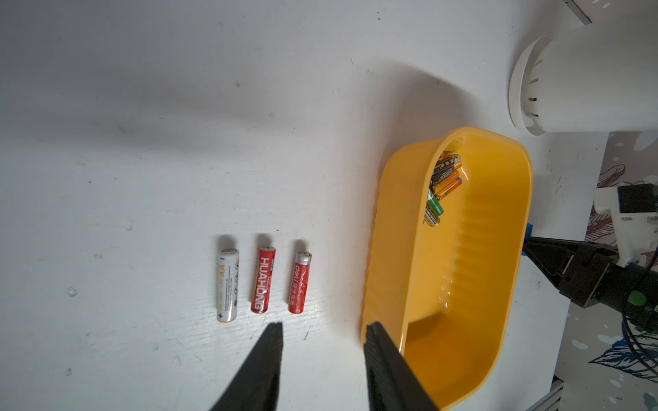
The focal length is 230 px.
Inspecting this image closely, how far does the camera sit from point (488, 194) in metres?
0.258

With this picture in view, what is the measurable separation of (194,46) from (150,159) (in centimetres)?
7.2

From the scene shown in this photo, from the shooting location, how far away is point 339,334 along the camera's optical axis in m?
0.231

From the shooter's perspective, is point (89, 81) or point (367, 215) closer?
point (89, 81)

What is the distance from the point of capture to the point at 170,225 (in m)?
0.153

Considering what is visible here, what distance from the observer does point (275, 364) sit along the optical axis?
8.3cm

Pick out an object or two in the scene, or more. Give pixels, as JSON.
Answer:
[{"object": "storage box", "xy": [391, 231]}]

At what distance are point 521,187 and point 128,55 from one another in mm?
332

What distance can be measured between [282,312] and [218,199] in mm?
105

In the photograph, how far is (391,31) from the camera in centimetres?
21.0

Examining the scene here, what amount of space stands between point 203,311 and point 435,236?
0.245 meters

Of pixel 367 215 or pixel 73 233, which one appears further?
pixel 367 215

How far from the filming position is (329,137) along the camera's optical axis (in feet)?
0.643

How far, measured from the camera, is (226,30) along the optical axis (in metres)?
0.152

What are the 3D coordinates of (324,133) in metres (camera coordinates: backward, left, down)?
(-0.193, 0.002, -0.053)

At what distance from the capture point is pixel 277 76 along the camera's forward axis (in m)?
0.170

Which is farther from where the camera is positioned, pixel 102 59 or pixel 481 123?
pixel 481 123

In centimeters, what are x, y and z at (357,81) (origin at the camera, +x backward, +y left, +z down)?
(-20.1, -2.7, -9.8)
